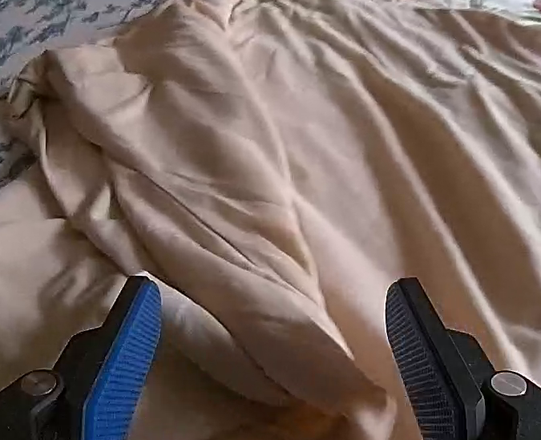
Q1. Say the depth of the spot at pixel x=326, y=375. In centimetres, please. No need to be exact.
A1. 12 cm

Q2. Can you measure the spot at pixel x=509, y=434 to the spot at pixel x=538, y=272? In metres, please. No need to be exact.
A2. 0.10 m

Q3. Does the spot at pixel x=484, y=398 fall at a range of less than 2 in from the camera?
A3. nope

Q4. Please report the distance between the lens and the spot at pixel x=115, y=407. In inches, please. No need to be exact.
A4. 3 in

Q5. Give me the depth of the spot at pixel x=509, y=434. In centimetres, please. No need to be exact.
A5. 7 cm

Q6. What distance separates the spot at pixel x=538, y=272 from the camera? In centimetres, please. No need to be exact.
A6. 16 cm

